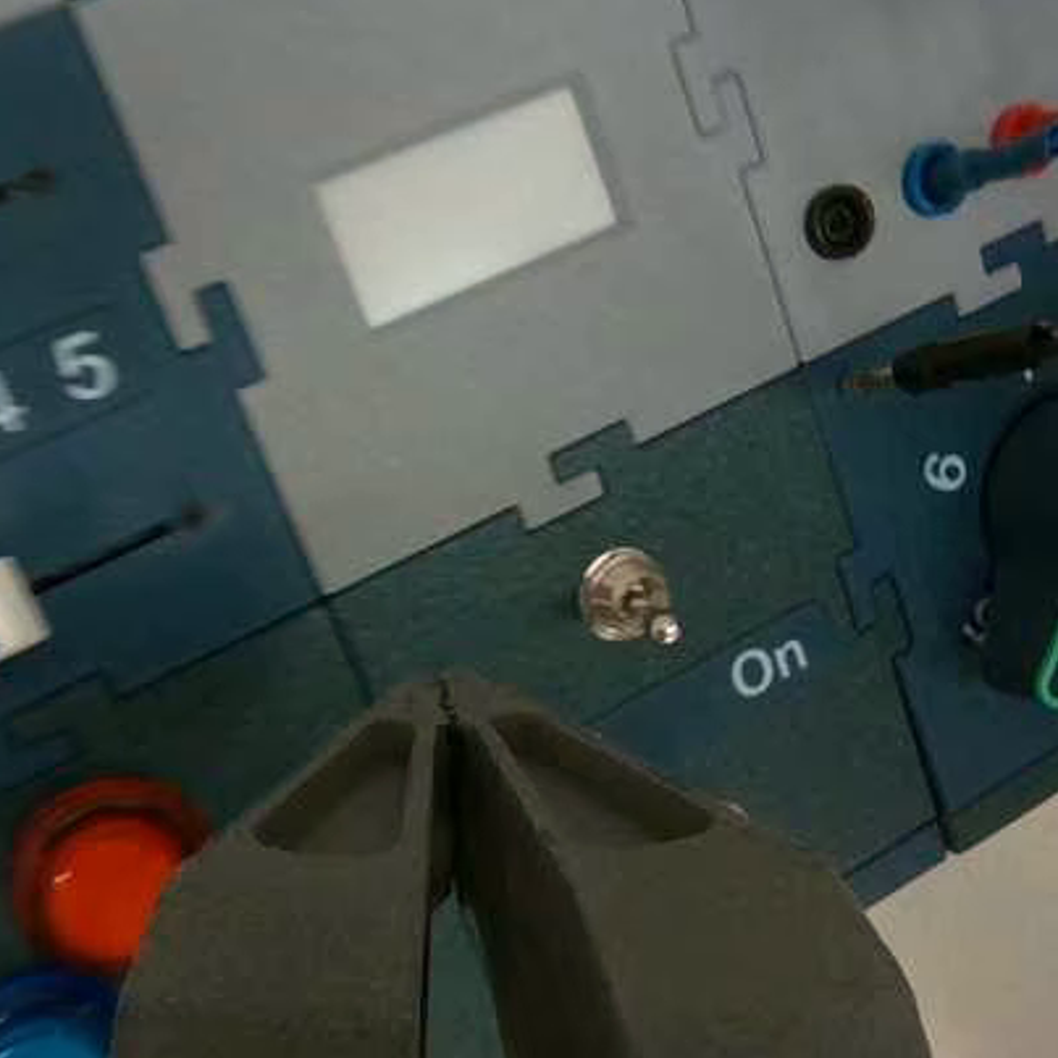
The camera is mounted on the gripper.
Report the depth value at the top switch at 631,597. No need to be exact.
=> 20cm.
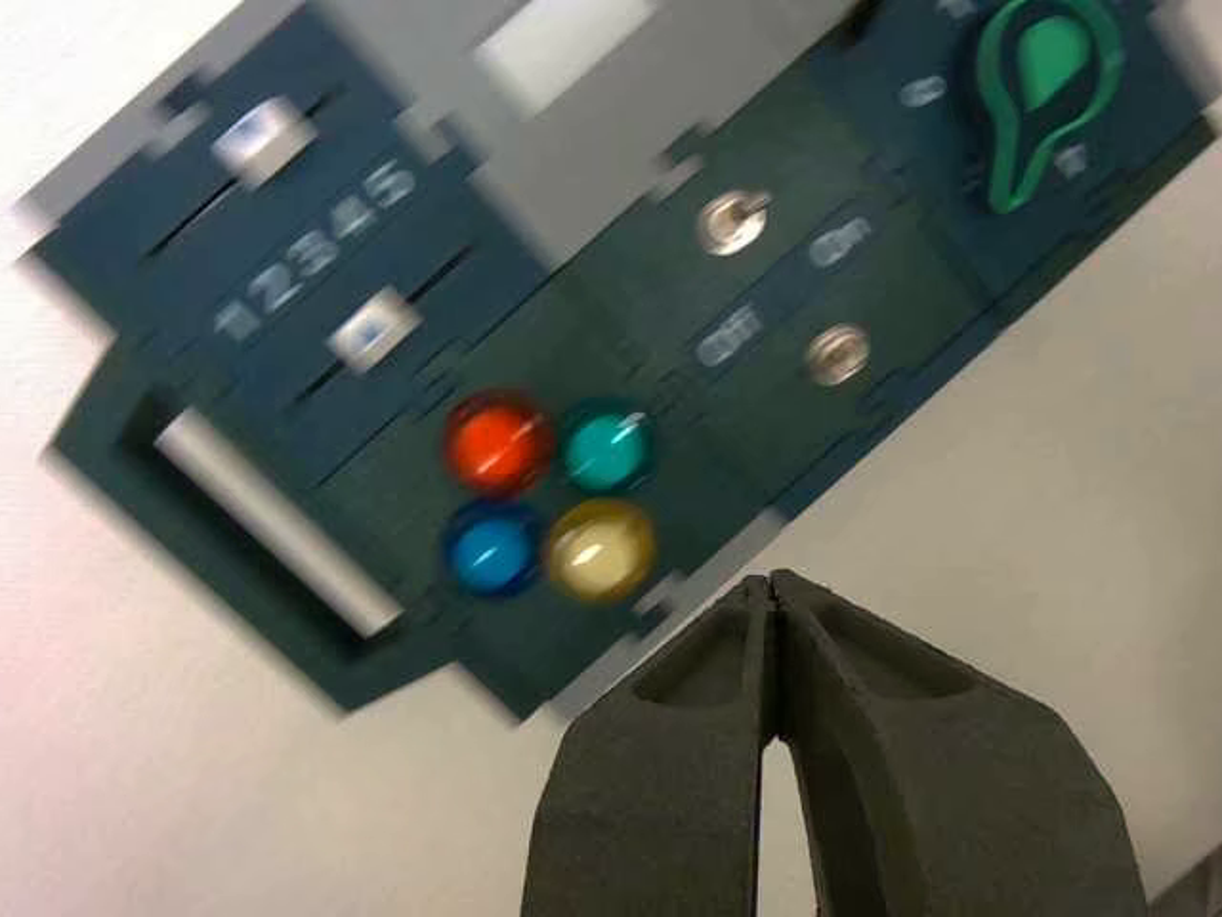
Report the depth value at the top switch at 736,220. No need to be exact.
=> 26cm.
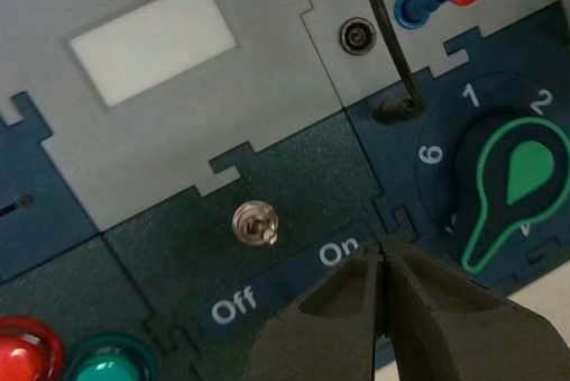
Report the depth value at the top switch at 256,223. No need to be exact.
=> 19cm.
